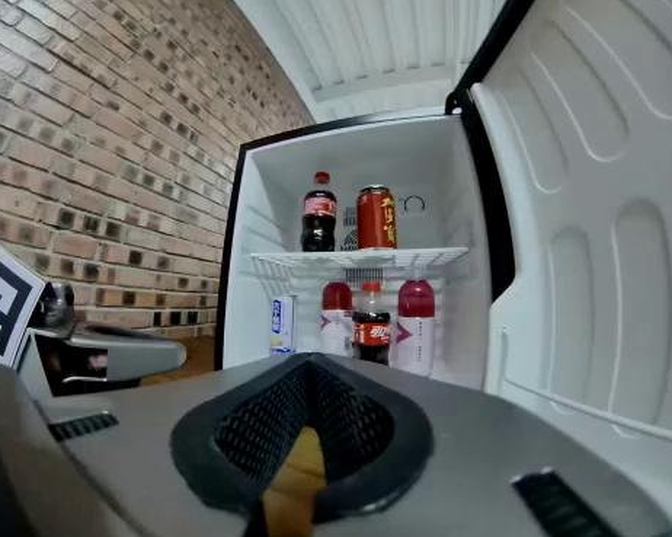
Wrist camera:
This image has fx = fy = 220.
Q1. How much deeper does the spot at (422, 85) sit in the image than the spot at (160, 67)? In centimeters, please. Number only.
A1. 104.6

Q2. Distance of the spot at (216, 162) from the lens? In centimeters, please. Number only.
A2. 74.3

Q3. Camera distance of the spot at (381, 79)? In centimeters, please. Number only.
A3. 152.5

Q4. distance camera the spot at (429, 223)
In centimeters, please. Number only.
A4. 45.2

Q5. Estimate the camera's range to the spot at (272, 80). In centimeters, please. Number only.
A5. 102.4

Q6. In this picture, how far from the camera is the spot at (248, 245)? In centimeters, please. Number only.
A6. 37.1

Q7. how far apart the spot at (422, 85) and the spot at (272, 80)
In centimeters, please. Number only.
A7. 129.8

